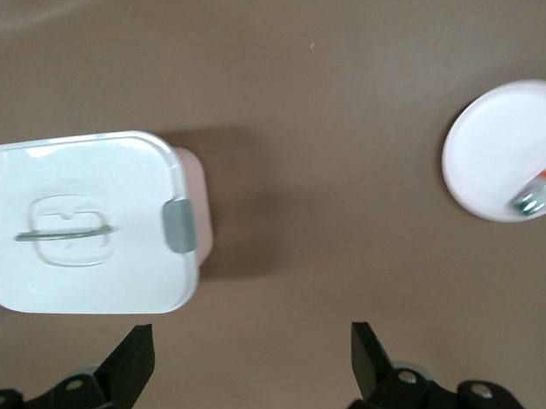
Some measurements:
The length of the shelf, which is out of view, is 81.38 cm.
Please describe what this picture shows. The picture shows a lidded container on the left and a round white plate holding a partly visible shiny item on the right, with two black gripper fingers along the bottom edge.
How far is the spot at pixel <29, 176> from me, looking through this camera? ~430 mm
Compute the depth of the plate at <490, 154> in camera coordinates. ~467 mm
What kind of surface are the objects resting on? The objects are resting on a plain, smooth brown surface.
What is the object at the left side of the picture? A container with a white lid
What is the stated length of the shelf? The stated length of the shelf is 81.38 cm.
